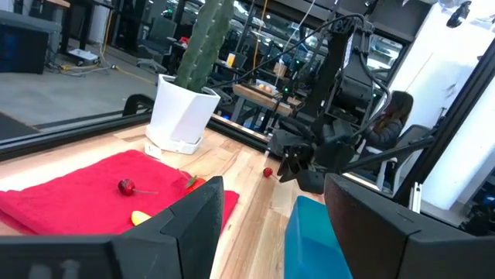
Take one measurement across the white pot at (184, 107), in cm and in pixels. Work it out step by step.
Actual span: about 11.6 cm
Opposite edges: (153, 108), (205, 125)
Apparent span = sqrt((205 - 153)^2 + (125 - 108)^2) = 55 px
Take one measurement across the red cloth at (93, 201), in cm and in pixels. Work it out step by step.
Actual span: about 25.2 cm
Opposite edges: (13, 227), (185, 172)
Apparent span = sqrt((185 - 13)^2 + (227 - 172)^2) = 181 px
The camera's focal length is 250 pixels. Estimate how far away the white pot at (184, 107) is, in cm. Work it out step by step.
Distance from the camera = focal length * actual span / apparent span = 250 * 11.6 / 55 = 52.7 cm
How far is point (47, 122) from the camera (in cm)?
197.5
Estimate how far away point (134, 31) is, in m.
4.799
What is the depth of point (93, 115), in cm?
239.9
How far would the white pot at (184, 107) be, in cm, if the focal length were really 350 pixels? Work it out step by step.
Distance from the camera = focal length * actual span / apparent span = 350 * 11.6 / 55 = 73.8 cm
